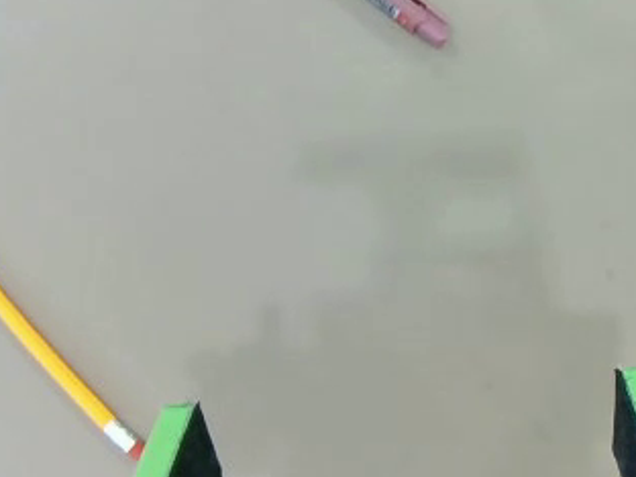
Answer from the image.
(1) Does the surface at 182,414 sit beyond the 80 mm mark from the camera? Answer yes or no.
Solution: Yes.
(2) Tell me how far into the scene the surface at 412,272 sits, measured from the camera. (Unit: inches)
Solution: 10.7 in.
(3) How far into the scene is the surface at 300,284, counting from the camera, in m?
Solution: 0.277 m.
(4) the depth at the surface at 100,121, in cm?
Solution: 28.6 cm.
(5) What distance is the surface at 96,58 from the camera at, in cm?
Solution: 28.6 cm.
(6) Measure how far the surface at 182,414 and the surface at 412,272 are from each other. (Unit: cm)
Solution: 14.6 cm.
